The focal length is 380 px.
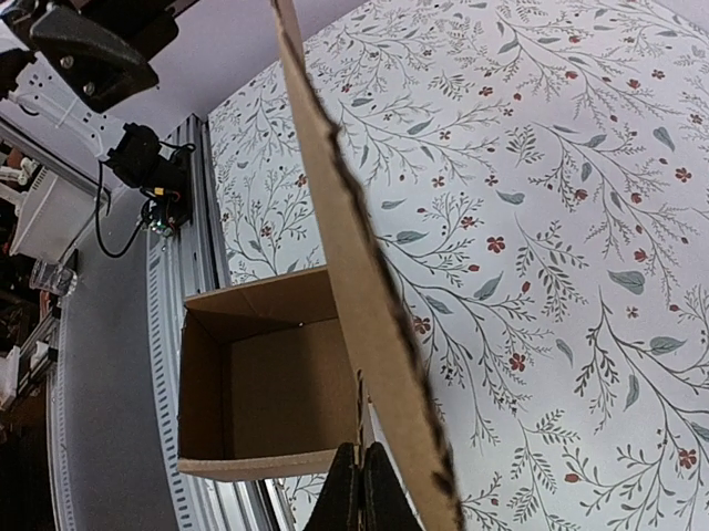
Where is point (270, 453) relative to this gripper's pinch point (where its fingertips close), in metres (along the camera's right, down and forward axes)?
(-0.053, 0.063, 0.114)

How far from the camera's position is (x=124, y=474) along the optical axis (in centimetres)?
41.0

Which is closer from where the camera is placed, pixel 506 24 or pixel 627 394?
pixel 627 394

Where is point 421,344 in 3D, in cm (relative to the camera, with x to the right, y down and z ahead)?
(5.5, 6.9, 31.3)

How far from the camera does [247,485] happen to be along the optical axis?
1.077 feet

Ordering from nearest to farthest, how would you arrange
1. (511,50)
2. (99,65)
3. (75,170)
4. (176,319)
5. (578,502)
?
(99,65) → (578,502) → (511,50) → (176,319) → (75,170)

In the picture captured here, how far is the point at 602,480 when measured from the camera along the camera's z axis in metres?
0.203

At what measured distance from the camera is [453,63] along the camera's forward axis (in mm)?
431

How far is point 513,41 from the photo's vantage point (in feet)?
1.323

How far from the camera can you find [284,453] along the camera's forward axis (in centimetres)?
20.7

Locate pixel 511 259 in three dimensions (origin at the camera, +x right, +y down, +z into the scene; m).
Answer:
(0.132, -0.004, 0.305)

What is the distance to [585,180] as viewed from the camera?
11.70 inches

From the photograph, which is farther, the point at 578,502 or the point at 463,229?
the point at 463,229

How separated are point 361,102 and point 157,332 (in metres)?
0.426

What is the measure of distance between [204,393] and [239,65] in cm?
68.8

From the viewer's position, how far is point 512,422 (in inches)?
9.98

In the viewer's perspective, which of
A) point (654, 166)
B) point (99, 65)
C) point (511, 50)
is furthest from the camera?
point (511, 50)

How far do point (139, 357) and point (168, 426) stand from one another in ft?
0.433

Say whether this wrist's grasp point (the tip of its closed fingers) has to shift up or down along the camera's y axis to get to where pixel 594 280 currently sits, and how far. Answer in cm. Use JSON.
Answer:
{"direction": "up", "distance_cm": 3.9}

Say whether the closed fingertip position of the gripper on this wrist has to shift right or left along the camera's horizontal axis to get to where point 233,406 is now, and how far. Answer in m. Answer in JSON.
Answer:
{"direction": "left", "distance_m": 0.082}

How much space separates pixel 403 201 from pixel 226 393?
249mm

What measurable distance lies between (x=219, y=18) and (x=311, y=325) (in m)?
0.646

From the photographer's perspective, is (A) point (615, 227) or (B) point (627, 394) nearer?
(B) point (627, 394)

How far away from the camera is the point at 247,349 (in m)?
0.247

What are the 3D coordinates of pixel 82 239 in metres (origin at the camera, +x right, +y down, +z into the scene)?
(-0.690, -0.061, 0.780)

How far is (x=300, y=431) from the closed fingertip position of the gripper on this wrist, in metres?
0.134

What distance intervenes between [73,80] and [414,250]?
30.2 centimetres
